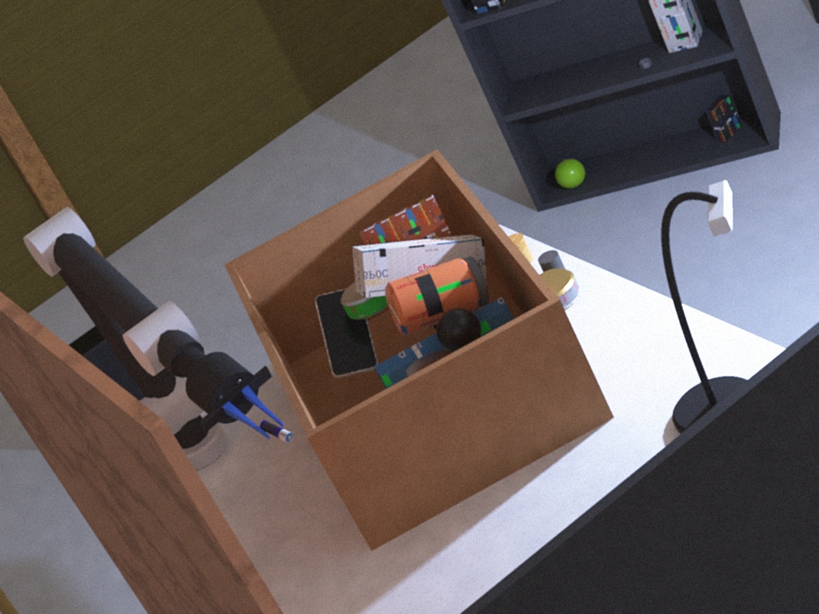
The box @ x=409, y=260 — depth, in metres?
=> 3.00
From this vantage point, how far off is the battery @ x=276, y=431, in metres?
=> 2.69
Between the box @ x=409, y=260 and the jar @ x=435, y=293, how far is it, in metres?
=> 0.10
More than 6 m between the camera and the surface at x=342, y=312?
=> No
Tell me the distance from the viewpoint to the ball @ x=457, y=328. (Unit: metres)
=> 2.88
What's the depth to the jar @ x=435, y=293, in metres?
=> 2.92
